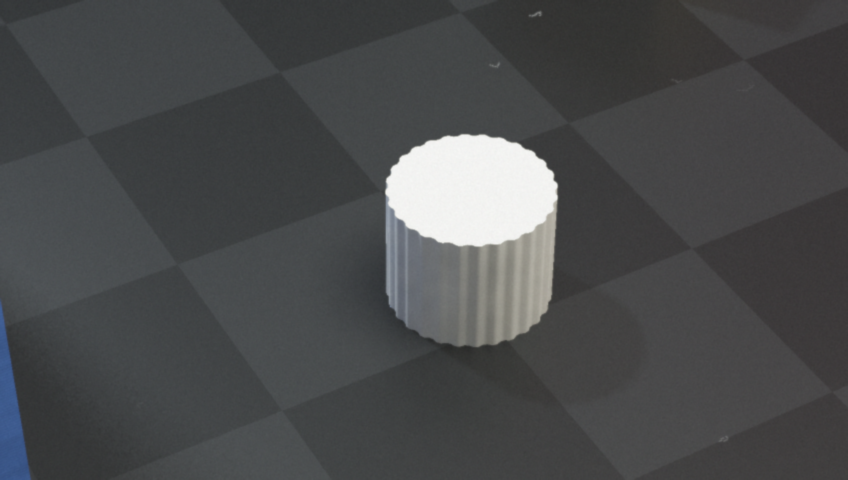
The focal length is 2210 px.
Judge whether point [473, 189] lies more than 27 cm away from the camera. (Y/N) Y
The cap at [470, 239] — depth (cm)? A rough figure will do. The camera is 42 cm from the cap at [470, 239].
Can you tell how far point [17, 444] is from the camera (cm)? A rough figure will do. Roughly 39 cm.
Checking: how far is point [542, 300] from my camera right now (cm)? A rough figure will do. Maybe 44 cm.
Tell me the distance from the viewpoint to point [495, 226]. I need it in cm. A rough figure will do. Somewhere near 43 cm.
